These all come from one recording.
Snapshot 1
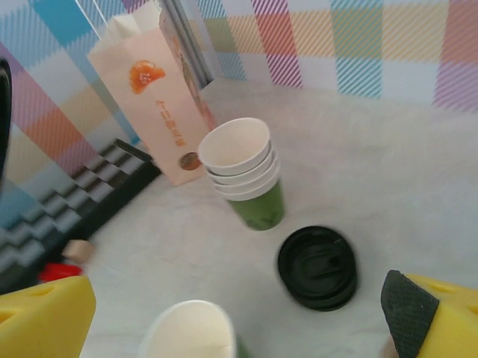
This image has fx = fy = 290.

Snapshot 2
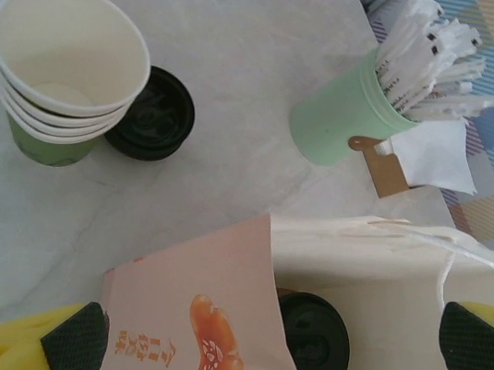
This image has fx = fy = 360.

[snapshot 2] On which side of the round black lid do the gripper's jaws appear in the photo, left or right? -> right
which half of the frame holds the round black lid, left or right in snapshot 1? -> right
